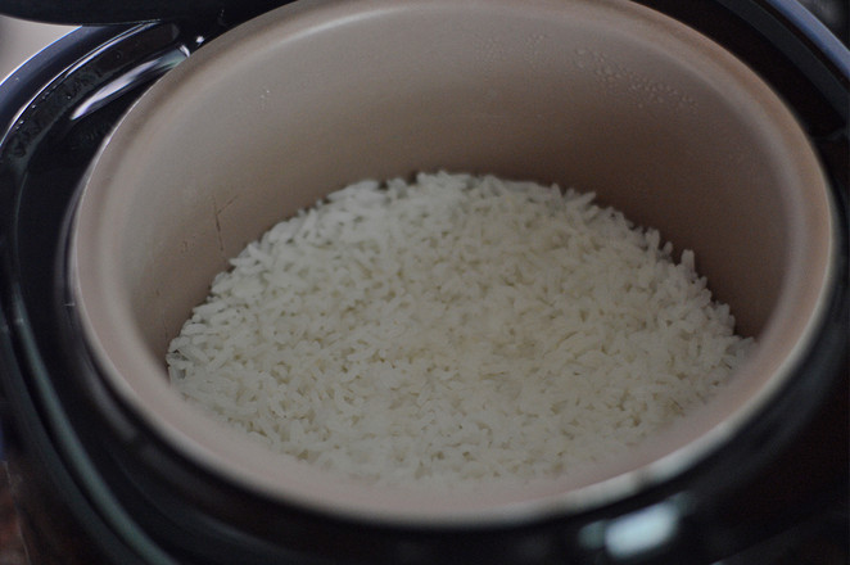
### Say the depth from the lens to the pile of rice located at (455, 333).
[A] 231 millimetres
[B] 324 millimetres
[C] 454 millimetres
C

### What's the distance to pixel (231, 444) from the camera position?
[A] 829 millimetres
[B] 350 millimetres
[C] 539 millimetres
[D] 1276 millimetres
B

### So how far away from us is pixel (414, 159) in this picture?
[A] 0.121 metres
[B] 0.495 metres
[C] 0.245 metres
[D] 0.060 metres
B

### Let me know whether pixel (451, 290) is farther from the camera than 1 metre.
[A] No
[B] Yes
A

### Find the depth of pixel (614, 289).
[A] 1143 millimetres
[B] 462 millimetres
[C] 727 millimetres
B

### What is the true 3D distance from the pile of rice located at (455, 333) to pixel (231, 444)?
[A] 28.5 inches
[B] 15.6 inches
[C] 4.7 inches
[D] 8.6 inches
C

